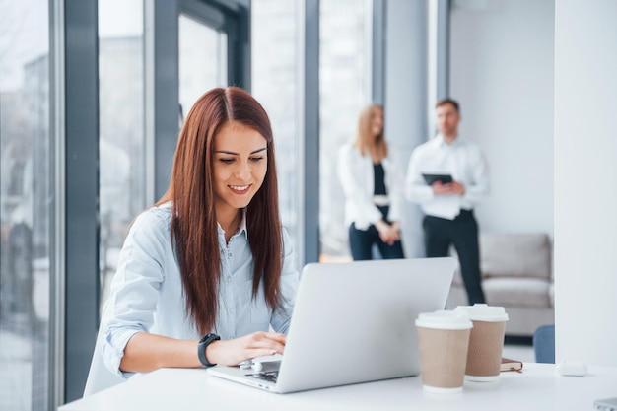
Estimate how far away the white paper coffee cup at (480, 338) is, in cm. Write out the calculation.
Edge pixels: (480, 303), (490, 381)
Real span ~ 14.1 cm
Span in pixels = sqrt((490 - 480)**2 + (381 - 303)**2) = 79 px
Focal length ~ 820 px
Distance from the camera = focal length * real span / span in pixels = 820 * 14.1 / 79 = 146.4 cm
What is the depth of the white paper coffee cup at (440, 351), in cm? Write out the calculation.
Edge pixels: (443, 310), (443, 393)
Real span ~ 13.7 cm
Span in pixels = 393 - 310 = 83 px
Distance from the camera = focal length * real span / span in pixels = 820 * 13.7 / 83 = 135.3 cm
